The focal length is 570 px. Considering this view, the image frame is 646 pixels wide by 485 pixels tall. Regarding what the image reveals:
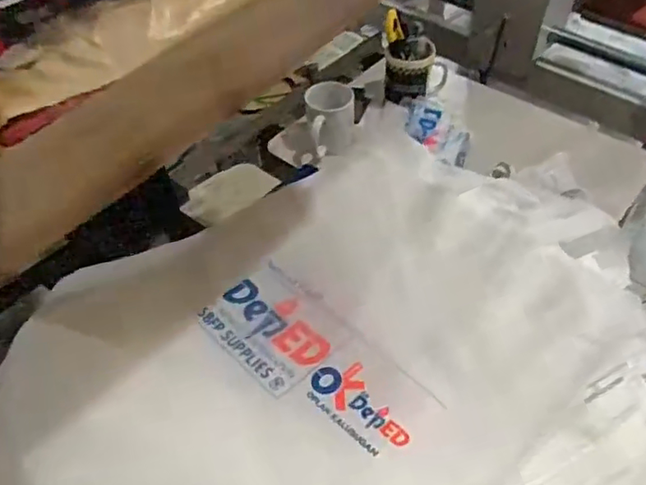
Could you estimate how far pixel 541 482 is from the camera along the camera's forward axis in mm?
407

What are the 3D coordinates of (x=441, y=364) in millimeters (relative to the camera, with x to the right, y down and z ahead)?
(95, 98, 457)

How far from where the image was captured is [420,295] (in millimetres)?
500

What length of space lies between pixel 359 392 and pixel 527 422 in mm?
128

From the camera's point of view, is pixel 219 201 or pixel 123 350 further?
pixel 219 201

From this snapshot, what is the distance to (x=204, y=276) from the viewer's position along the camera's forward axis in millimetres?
549

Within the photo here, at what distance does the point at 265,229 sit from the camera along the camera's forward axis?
1.922ft

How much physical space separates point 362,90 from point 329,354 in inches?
28.73

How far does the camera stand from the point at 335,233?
56.4cm

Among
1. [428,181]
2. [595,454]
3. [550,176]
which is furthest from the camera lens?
[550,176]

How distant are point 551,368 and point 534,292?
0.069m

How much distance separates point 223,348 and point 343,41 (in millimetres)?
822

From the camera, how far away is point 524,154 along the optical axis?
1.103 m

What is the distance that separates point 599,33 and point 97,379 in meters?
1.215

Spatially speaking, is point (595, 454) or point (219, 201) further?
point (219, 201)

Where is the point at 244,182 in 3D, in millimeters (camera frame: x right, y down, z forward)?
(-126, -97, 916)

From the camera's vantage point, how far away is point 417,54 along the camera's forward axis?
988 millimetres

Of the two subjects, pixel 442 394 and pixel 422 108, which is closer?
pixel 442 394

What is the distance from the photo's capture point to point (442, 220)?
0.561 m

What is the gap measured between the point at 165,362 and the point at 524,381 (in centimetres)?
29.1

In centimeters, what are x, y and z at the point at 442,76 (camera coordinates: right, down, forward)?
(22.0, -30.6, 105.0)

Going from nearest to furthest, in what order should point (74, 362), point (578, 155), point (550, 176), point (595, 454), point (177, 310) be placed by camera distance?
point (595, 454) → point (74, 362) → point (177, 310) → point (550, 176) → point (578, 155)

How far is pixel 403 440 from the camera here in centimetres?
41.0
